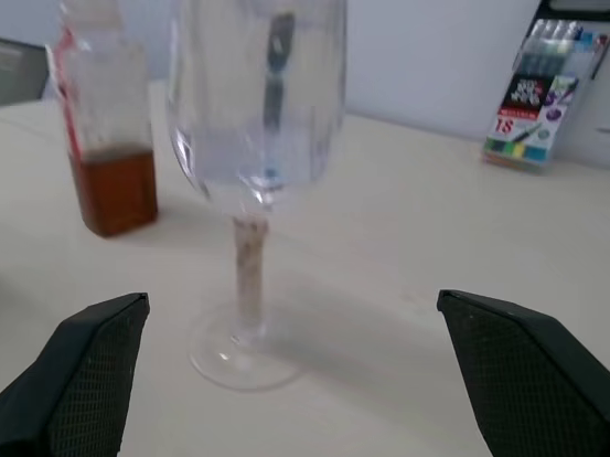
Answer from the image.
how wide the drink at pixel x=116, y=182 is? 5.9 cm.
